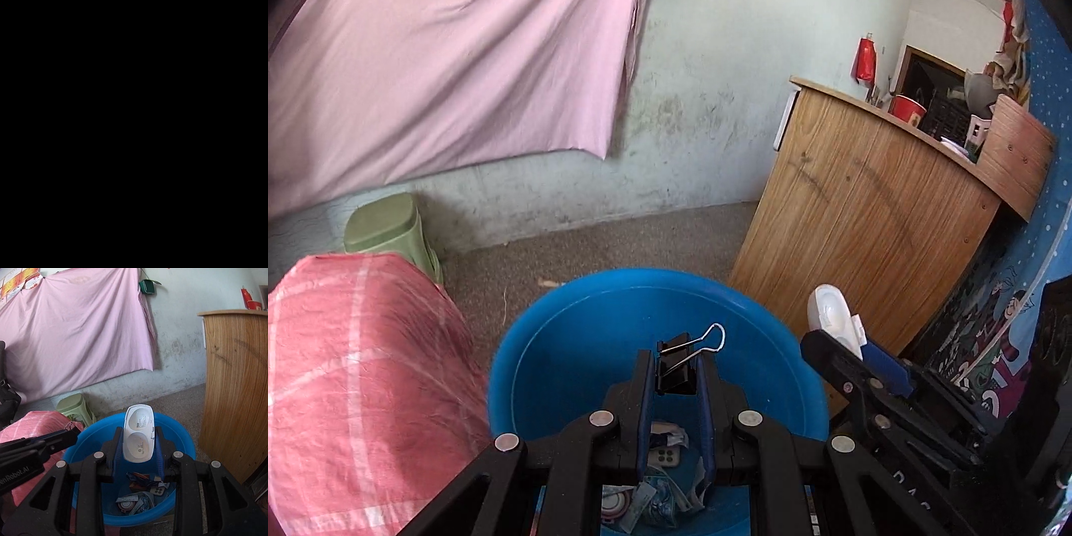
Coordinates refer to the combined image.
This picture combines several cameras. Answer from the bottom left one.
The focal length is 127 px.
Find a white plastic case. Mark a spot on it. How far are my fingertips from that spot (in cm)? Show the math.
Where the fingertips would meet: at (138, 434), depth ≈ 12.9 cm
White plastic case: at (138, 434), depth ≈ 10.3 cm
Ahead = object depth - fingertip depth = 10.3 - 12.9 = -2.6 cm
Right of the fingertips ≈ 0.0 cm
Down from the fingertips ≈ -0.7 cm
Distance = √(ahead² + right² + down²) = √((-2.6)² + 0.0² + (-0.7)²) = 2.7 cm
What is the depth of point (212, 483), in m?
0.05
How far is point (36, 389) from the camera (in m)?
0.85
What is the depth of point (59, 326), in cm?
73.0
